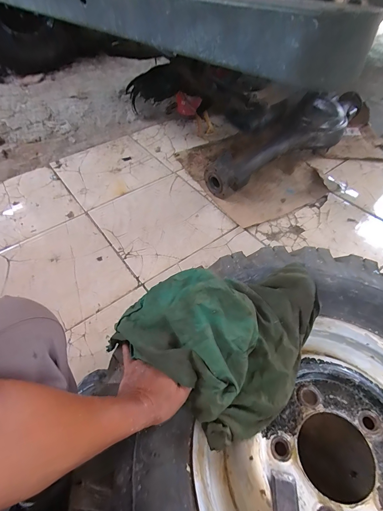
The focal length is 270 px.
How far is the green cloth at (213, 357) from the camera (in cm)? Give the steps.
Opposite edges: (311, 276), (190, 404)
True size ≈ 31.7 cm
Apparent size = √((311 - 190)² + (404 - 276)²) = 176 px
Distance = focal length · true size / apparent size = 270 · 31.7 / 176 = 48.6 cm
